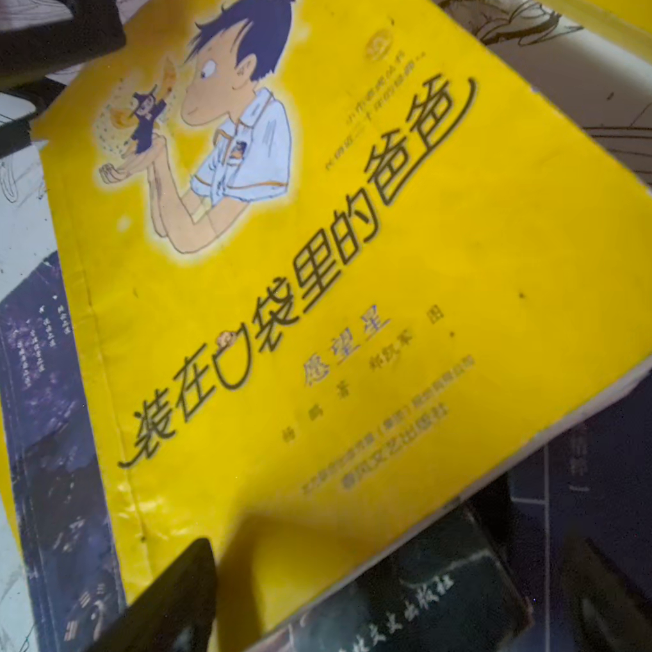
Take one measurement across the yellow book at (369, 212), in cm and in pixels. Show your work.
Actual size ≈ 14.4 cm
Endpoints: (98, 457), (519, 77)
Size in the image = √((519 - 98)² + (457 - 77)²) = 567 px
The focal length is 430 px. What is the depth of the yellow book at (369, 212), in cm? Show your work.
Distance = focal length × actual size / size in the image = 430 × 14.4 / 567 = 10.9 cm
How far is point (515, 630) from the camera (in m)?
0.099
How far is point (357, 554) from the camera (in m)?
0.087
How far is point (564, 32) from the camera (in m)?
0.169
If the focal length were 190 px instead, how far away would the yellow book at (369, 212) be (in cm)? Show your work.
Distance = focal length × actual size / size in the image = 190 × 14.4 / 567 = 4.8 cm
